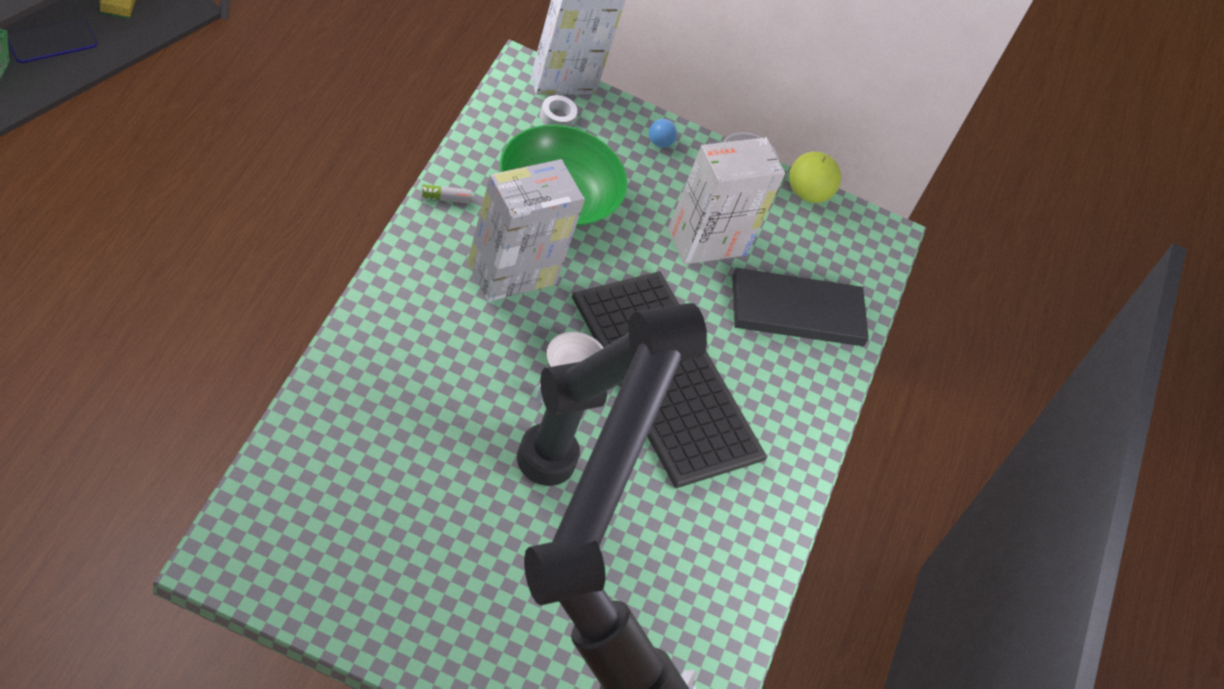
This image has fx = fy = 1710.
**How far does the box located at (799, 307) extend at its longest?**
About 0.18 meters

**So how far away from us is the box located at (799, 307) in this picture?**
About 2.26 meters

